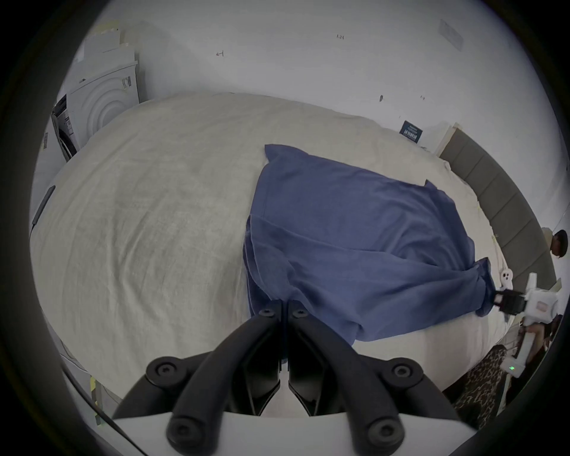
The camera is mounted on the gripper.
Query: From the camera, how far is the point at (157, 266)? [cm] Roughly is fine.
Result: 16
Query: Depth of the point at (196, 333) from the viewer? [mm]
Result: 133
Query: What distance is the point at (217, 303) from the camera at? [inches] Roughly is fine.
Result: 6
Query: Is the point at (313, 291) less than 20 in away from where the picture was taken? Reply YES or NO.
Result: YES
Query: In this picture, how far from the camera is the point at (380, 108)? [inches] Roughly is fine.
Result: 30
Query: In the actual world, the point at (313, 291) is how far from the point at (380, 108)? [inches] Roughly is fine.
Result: 45
